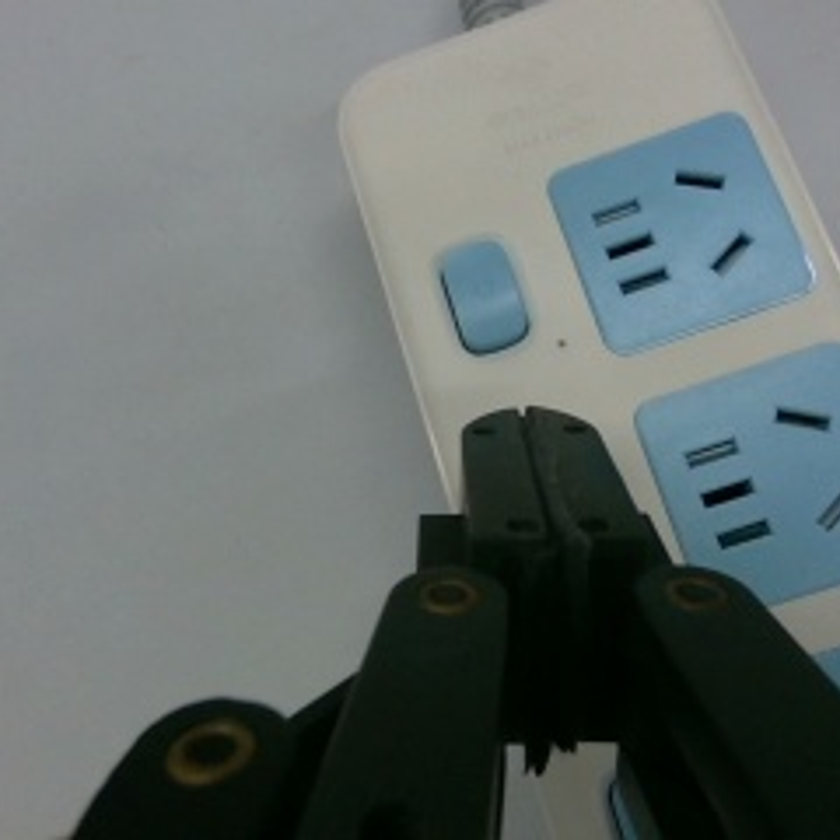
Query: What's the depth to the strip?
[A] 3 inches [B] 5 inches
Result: B
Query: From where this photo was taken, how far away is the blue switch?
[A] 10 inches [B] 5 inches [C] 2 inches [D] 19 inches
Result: B
